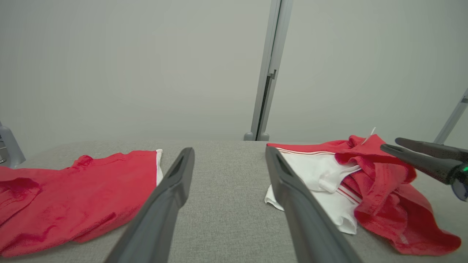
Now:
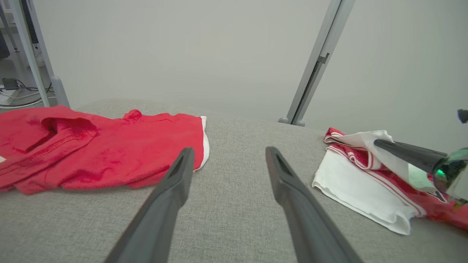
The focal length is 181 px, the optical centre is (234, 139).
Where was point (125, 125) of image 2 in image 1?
[74, 173]
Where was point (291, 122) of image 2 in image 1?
[256, 135]
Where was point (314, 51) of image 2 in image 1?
[263, 69]
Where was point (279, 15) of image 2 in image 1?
[225, 41]
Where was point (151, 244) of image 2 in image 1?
on the gripper
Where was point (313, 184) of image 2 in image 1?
[265, 200]
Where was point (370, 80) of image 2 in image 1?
[318, 88]
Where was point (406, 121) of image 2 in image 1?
[356, 119]
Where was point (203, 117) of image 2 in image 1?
[158, 151]
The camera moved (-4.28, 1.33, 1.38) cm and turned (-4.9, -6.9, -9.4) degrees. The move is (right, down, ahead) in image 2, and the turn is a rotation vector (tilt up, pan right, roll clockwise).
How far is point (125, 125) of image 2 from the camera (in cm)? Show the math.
In image 1: (74, 173)
Lens distortion: too large to triangulate
Depth ≈ 28.0 cm
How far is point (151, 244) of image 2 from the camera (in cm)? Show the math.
In image 1: it moves with the camera, so can't triangulate
Depth ≈ 5.8 cm
